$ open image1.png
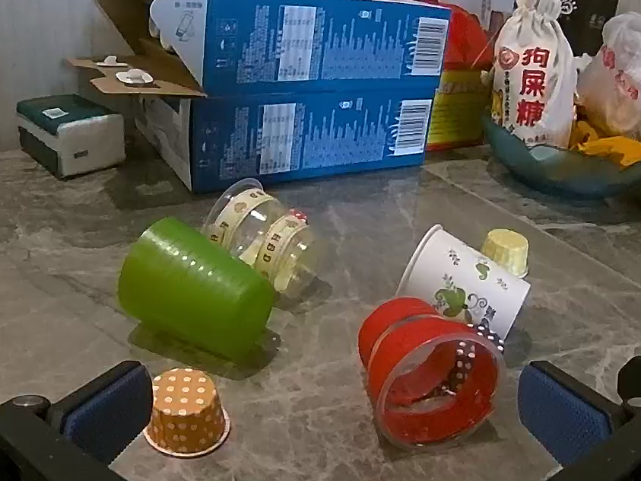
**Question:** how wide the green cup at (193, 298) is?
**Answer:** That'd be about 7 centimeters.

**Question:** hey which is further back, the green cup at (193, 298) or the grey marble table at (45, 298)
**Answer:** The grey marble table is further away.

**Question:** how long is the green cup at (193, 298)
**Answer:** It's about 10 centimeters long.

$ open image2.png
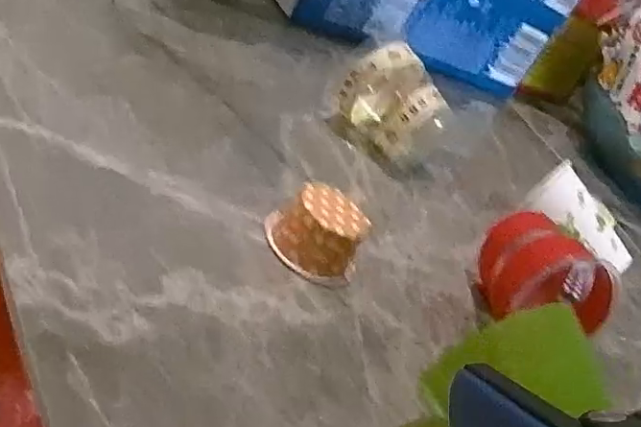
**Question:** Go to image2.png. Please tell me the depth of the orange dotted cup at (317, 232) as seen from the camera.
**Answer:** Its depth is about 34 centimeters.

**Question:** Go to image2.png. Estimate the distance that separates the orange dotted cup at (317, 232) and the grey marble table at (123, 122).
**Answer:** Approximately 12 centimeters.

